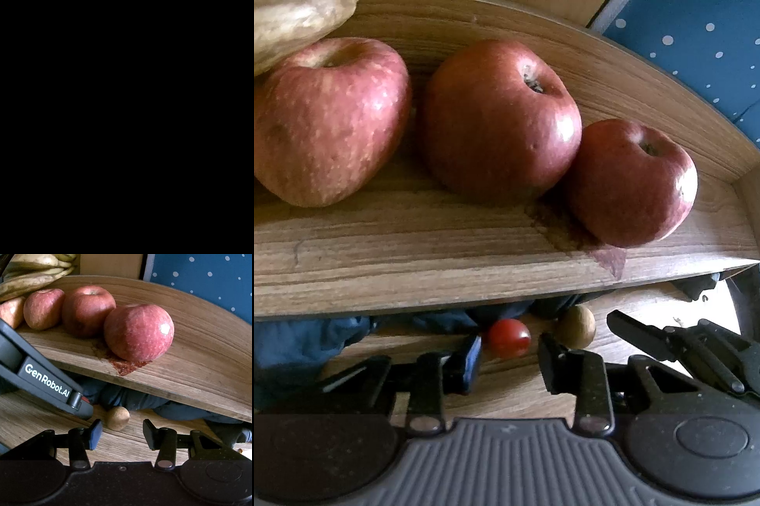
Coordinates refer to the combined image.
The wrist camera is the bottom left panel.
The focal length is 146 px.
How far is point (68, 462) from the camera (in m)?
0.135
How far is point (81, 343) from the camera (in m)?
0.157
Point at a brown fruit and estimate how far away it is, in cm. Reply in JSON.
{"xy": [118, 417], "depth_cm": 15.5}
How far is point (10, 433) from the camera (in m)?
0.140
